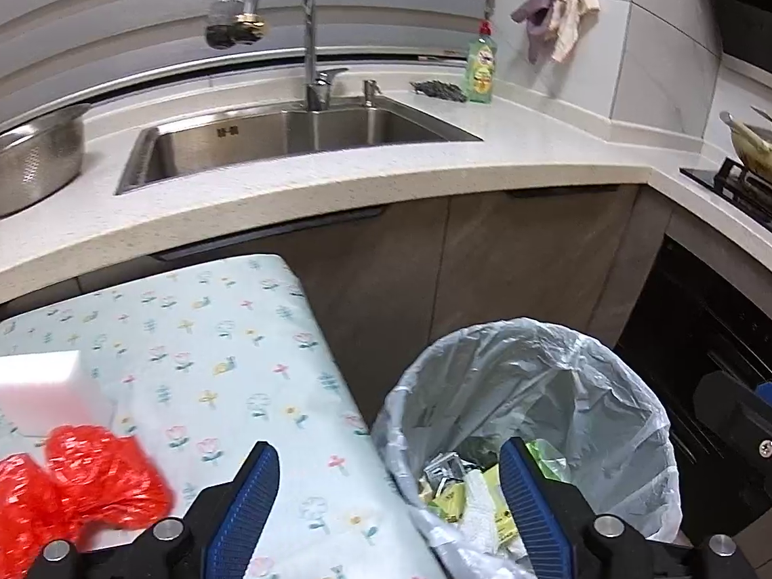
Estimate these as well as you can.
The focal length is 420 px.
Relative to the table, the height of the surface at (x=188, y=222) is 0.051 m.
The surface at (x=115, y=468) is 0.039 m above the table.
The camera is 0.243 m above the table.
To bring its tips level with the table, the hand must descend 0.130 m.
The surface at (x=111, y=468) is 0.041 m above the table.
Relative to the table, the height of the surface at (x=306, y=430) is 0.000 m.
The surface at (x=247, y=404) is 0.000 m above the table.
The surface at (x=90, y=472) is 0.046 m above the table.
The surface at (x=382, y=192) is 0.040 m above the table.
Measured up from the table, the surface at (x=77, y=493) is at 0.042 m.
